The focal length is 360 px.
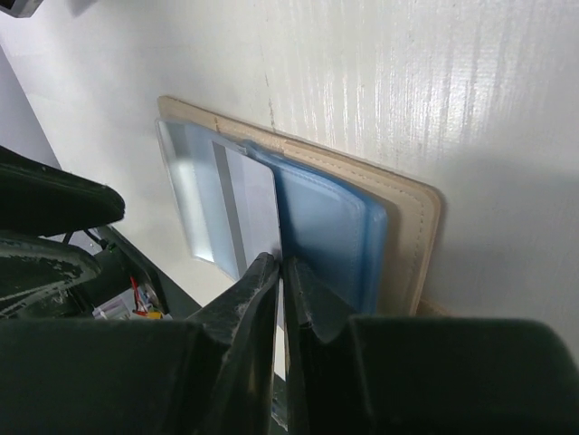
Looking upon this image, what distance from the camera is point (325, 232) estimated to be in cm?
12.8

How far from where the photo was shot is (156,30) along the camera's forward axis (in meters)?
0.17

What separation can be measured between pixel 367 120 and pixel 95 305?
0.45 meters

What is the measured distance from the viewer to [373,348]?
0.03 m

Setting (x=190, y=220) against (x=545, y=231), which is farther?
(x=190, y=220)

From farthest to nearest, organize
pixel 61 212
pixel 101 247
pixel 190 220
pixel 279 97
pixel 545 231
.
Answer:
pixel 101 247, pixel 190 220, pixel 61 212, pixel 279 97, pixel 545 231

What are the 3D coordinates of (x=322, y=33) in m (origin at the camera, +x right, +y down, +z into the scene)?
(0.010, -0.052, 0.100)

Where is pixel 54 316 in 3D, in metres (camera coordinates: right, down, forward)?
(-0.257, 0.113, 0.389)

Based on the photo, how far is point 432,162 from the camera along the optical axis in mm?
93

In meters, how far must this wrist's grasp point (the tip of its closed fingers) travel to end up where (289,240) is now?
0.009

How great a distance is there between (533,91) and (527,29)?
12 millimetres

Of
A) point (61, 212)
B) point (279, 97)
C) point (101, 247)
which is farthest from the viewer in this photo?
point (101, 247)

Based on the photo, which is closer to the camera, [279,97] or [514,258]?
[514,258]

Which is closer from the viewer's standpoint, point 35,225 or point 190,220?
point 35,225

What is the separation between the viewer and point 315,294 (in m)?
0.09

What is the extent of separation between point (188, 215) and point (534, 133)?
18.7cm

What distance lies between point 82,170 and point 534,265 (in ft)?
1.62

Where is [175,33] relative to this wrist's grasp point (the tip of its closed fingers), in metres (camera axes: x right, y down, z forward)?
(-0.047, -0.099, 0.007)

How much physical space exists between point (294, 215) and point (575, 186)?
8.7cm

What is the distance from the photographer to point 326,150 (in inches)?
4.75

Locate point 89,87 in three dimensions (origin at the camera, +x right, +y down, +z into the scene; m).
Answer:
(-0.158, -0.102, 0.281)

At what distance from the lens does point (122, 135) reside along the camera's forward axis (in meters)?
0.27

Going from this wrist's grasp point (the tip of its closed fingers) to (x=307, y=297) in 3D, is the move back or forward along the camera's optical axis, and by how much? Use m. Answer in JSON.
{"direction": "back", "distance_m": 0.059}

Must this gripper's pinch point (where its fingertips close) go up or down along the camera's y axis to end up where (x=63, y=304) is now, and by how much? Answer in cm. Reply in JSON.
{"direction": "down", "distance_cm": 8.2}

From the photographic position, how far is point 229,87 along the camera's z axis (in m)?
0.14

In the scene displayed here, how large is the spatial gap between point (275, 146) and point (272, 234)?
3.7 centimetres

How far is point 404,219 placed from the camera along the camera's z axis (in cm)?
10.7
